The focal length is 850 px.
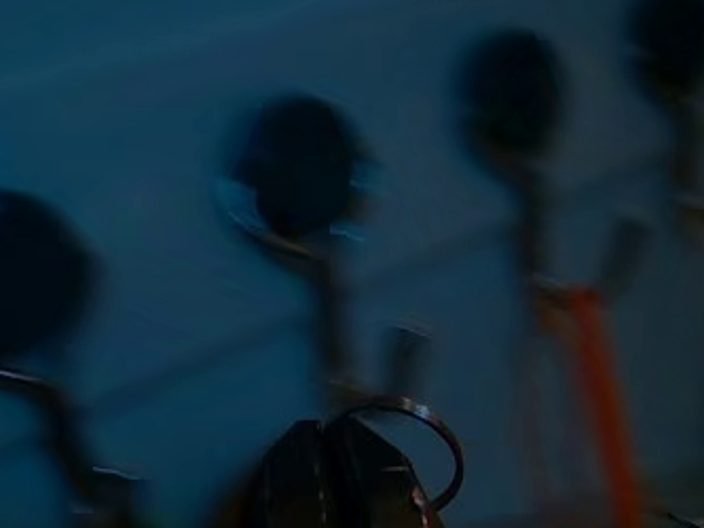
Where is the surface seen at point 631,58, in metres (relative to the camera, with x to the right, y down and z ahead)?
(0.048, -0.036, 0.157)

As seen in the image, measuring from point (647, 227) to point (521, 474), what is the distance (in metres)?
0.052

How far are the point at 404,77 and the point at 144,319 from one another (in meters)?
0.054

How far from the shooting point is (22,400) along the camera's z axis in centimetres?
9.5

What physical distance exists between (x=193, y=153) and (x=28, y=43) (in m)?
0.024

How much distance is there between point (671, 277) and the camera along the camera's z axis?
0.539ft

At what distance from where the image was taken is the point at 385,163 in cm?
12.6

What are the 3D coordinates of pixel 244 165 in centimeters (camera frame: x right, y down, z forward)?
(-1.4, -1.3, 11.3)

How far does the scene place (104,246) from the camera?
10.2cm

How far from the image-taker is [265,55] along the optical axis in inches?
4.61

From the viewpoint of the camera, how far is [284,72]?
0.388 ft

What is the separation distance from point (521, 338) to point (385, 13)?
5.6 cm

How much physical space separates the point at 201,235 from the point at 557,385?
7.0cm

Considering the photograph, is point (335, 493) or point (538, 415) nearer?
point (335, 493)

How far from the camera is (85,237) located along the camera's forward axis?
0.101 m

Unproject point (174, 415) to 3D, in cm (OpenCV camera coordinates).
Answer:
(-2.3, 2.0, 10.6)

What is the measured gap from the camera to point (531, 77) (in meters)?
0.139

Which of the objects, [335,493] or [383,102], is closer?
[335,493]

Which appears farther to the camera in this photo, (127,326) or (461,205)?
(461,205)

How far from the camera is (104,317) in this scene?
101 millimetres
